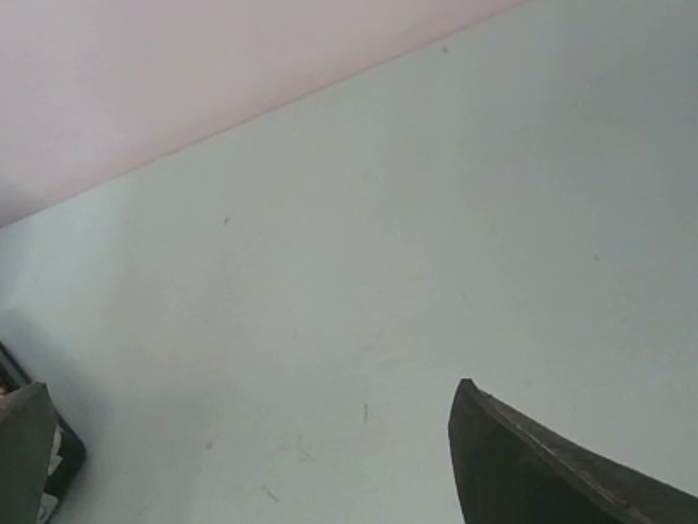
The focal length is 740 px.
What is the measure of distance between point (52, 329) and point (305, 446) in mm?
294

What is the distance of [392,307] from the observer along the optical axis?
39.1 centimetres

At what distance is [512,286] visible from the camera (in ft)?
1.174

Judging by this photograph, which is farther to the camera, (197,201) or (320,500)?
(197,201)

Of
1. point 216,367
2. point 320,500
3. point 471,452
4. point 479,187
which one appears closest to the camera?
point 471,452

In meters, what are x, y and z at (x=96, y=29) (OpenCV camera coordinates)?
(-0.172, -0.157, 0.495)

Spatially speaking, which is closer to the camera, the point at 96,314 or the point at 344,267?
the point at 344,267

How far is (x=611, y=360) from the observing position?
0.315 m

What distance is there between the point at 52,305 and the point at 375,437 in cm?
35.1

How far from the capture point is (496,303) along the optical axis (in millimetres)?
358

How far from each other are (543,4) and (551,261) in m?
0.167

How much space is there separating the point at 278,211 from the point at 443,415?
0.194m

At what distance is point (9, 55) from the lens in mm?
523

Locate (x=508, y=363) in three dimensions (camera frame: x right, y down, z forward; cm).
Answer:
(7.0, 4.6, 33.9)

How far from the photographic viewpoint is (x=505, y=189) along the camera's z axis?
1.277ft

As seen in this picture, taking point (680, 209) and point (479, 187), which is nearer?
point (680, 209)

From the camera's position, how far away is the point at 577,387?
317mm

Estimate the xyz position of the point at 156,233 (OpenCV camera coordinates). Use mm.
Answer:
(-146, -21, 548)

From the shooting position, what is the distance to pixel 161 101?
1.808ft

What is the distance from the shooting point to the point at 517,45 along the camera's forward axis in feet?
1.424

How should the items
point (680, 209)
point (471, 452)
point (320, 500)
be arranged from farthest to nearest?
point (320, 500)
point (680, 209)
point (471, 452)

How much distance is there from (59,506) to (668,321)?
0.379 metres

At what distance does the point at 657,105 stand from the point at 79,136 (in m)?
0.431
